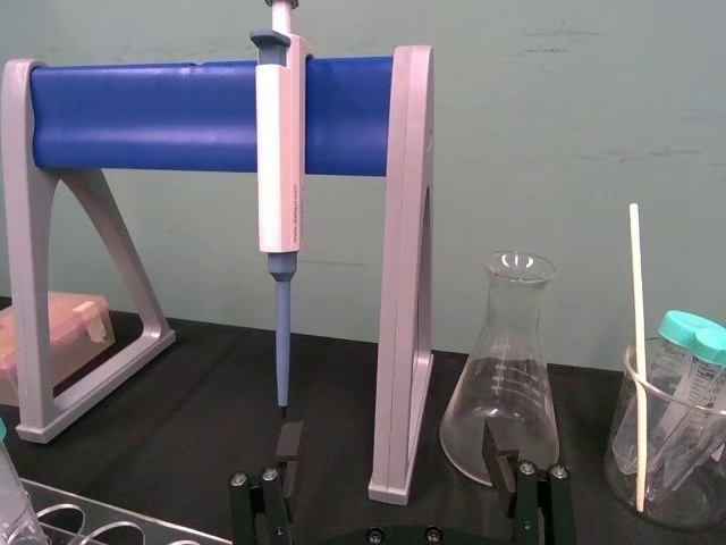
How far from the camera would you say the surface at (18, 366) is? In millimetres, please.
Its depth is about 333 mm.

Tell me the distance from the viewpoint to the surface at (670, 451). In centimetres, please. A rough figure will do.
Close to 26 cm.

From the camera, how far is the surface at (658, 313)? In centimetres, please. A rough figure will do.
The depth is 62 cm.

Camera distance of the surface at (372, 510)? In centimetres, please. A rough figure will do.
I'd estimate 29 cm.

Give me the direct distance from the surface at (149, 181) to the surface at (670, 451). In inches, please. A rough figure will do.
Best guess: 32 in.

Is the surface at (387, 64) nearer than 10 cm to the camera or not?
no

